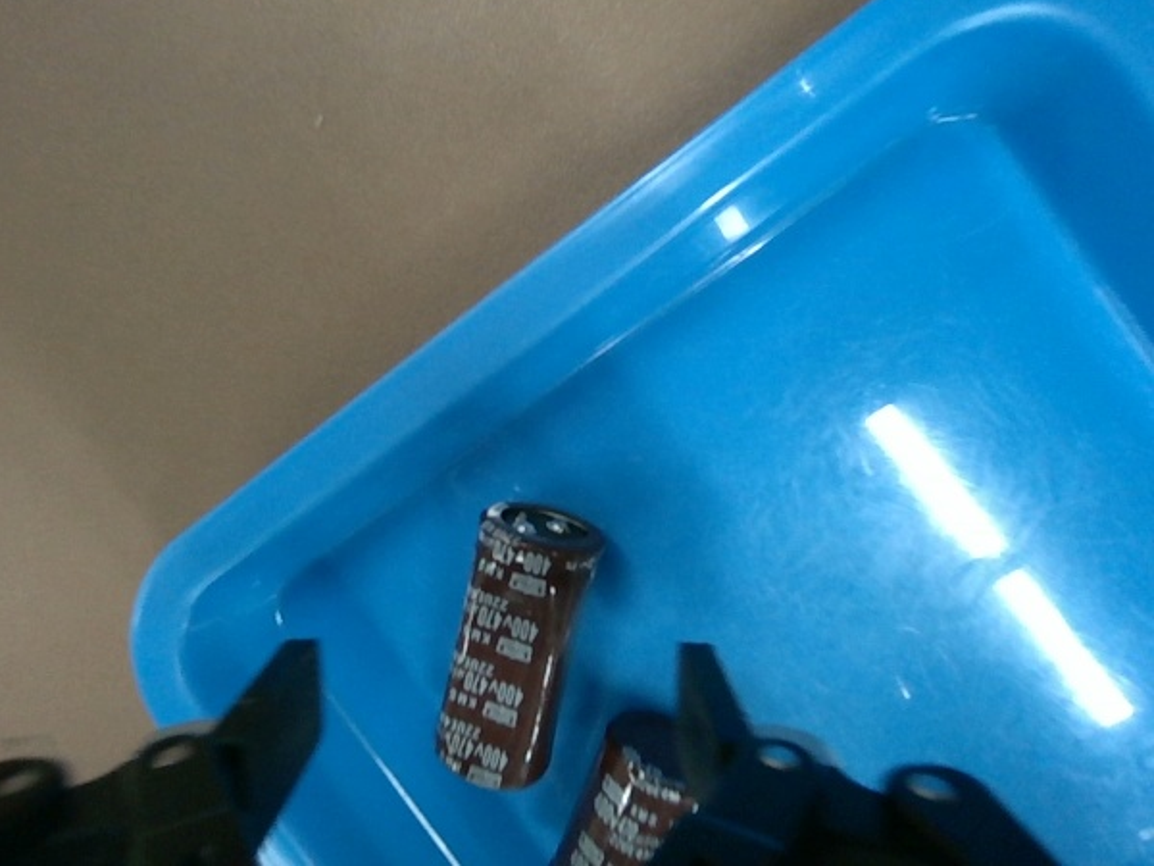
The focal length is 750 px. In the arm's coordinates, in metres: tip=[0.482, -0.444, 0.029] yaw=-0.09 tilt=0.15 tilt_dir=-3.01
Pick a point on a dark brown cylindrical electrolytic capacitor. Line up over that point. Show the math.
Dark brown cylindrical electrolytic capacitor: at (535, 557)
Spot straight below the gripper: (499, 690)
Gap right in the picture ~ 0.009 m
Gap up in the picture ~ 0.031 m
Picture right, in the arm's axes = (cos(yaw), sin(yaw)) = (cos(-0.09), sin(-0.09)) = (0.996, -0.090)
Picture up, in the arm's axes = (-sin(yaw), cos(yaw)) = (0.090, 0.996)
Move = gap right * picture right + gap up * picture up = 0.009 * (0.996, -0.090) + 0.031 * (0.090, 0.996) = (0.012, 0.030) m
Target = tip + move = (0.482, -0.444) + (0.012, 0.030) = (0.494, -0.414) m
Length of the move = sqrt(0.012**2 + 0.030**2) = 0.032 m
Lined up before moving (within 0.02 m)? 0.032 >= 0.02, so no
